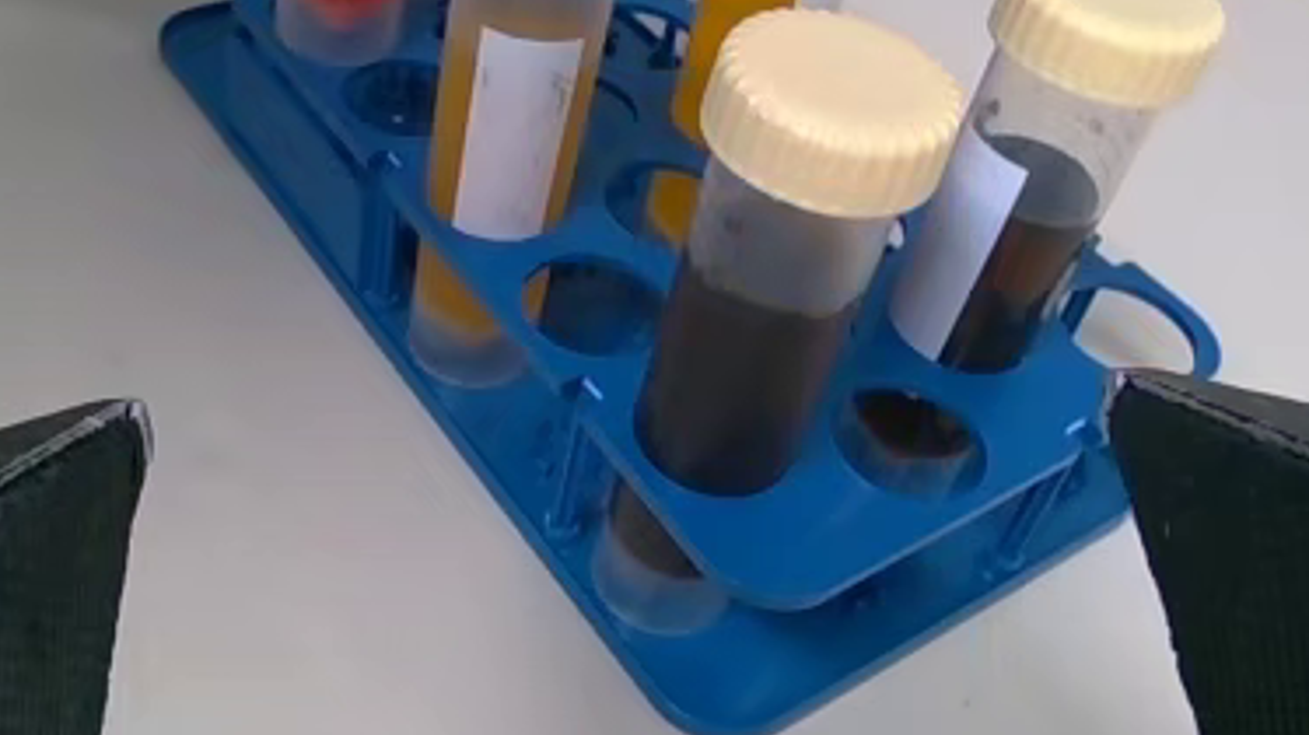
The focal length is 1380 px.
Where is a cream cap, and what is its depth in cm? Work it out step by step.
Position in the image: (827, 110)
Edges: (712, 74), (948, 153)
Span in pixels = √((948 − 712)² + (153 − 74)²) = 249 px
Physical span ≈ 3.2 cm
Distance from the camera = focal length × physical span / span in pixels = 1380 × 3.2 / 249 = 17.7 cm
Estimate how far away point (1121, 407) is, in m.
0.10
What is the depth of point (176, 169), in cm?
33.3
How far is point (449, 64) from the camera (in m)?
0.25
